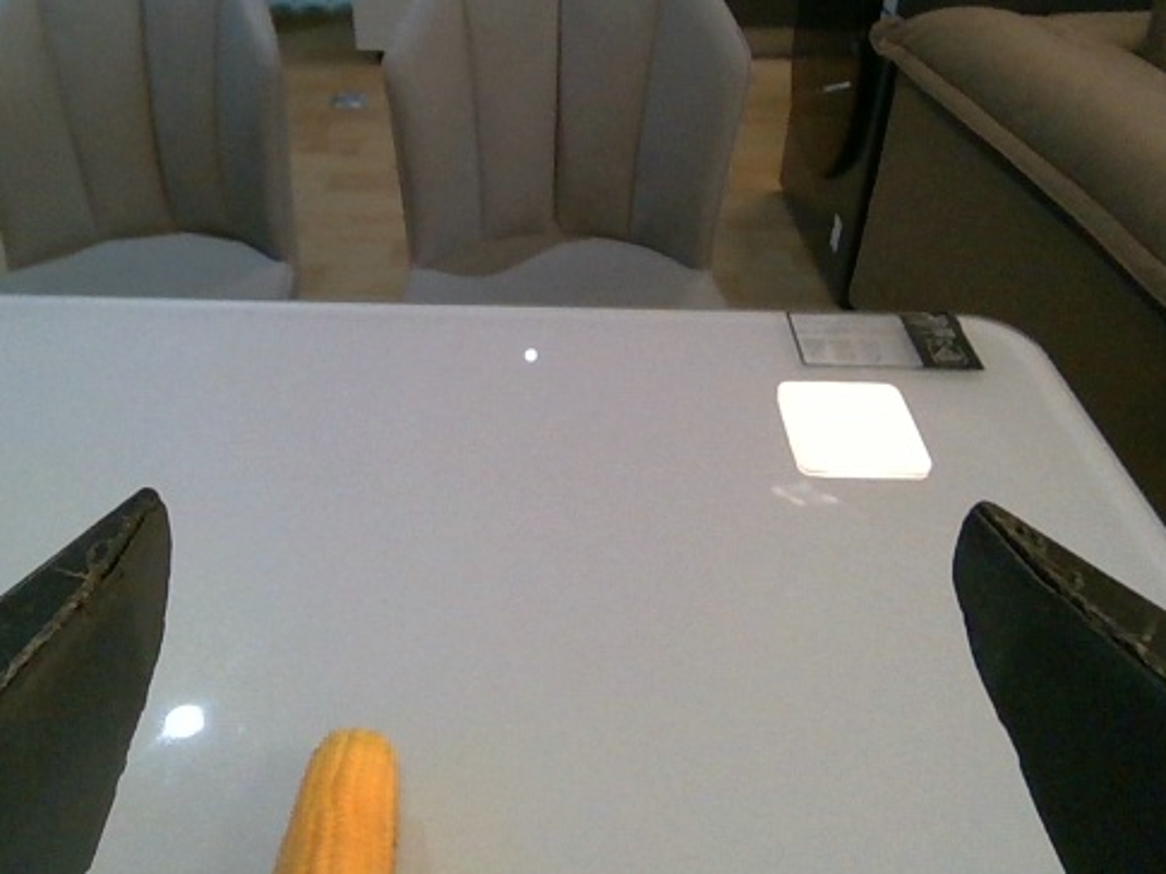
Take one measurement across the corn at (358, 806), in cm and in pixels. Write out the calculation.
True size: about 4.0 cm
Edge pixels: (296, 804), (397, 808)
Size in the image = sqrt((397 - 296)^2 + (808 - 804)^2) = 101 px
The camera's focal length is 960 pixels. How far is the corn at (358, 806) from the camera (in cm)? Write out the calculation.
Distance = focal length * true size / size in the image = 960 * 4.0 / 101 = 38.0 cm
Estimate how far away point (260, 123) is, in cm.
115.1
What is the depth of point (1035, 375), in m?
0.709
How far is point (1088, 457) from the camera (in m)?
0.635
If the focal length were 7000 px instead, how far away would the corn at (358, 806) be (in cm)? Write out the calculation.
Distance = focal length * true size / size in the image = 7000 * 4.0 / 101 = 277.2 cm
